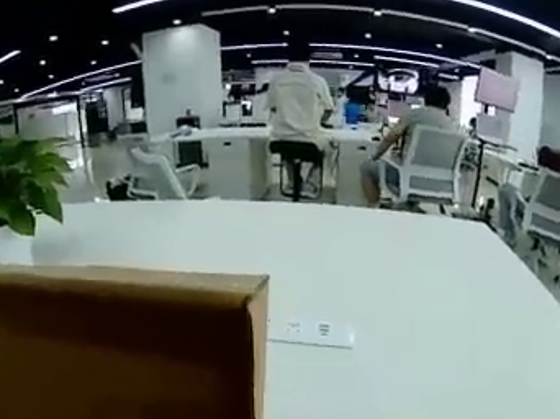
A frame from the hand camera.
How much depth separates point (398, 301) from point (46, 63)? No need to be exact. 4.2 metres
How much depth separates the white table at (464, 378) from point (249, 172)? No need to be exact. 2.8 metres
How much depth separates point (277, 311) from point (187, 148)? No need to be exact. 2.9 metres
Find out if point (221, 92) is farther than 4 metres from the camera Yes
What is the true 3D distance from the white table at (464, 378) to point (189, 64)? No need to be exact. 5.6 metres
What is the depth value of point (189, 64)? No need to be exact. 5.1 metres
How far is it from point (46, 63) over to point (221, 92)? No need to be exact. 3.2 metres
